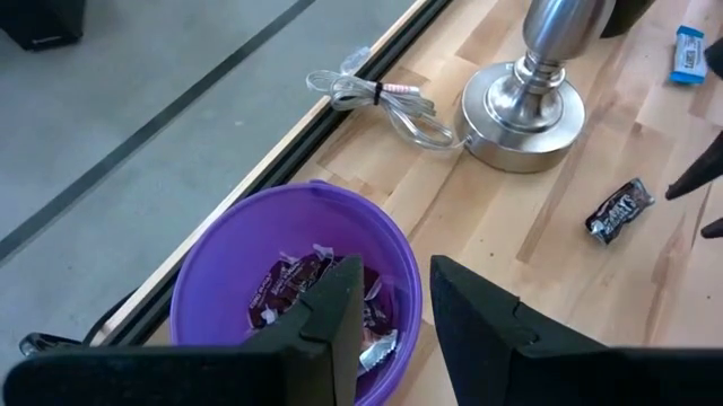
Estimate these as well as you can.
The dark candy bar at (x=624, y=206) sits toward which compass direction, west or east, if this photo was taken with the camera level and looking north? East
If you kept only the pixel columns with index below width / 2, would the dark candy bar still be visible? No
